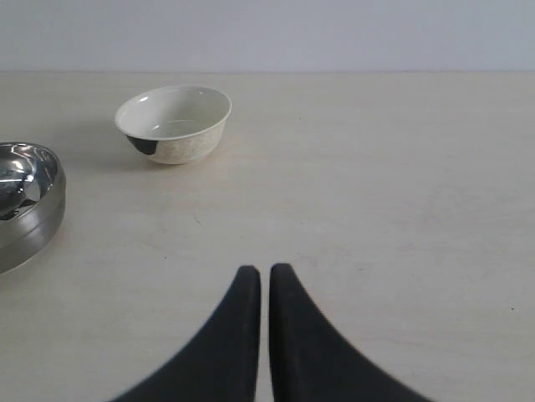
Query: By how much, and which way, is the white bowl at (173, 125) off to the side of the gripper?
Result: Left 4.3 in
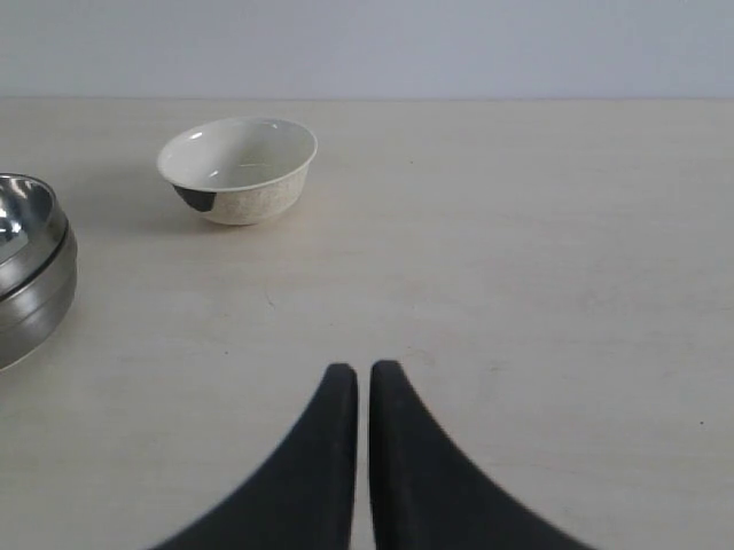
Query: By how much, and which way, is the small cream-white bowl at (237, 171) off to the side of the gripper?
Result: Left 4.3 in
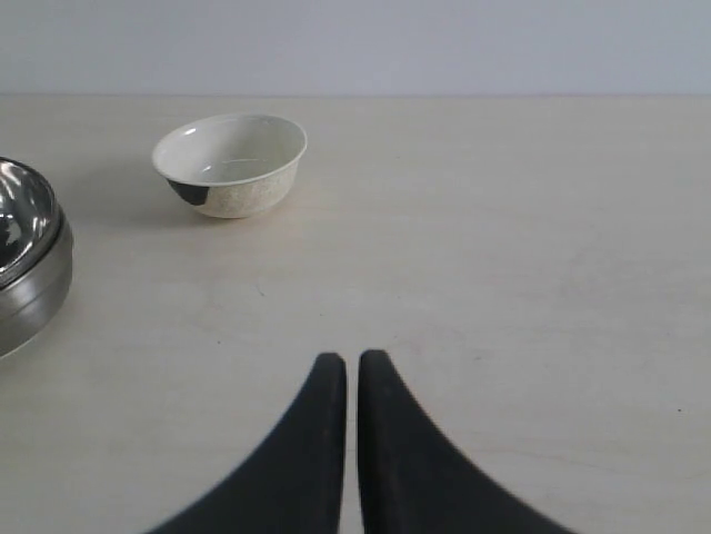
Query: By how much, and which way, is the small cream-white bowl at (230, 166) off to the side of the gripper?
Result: Left 4.3 in
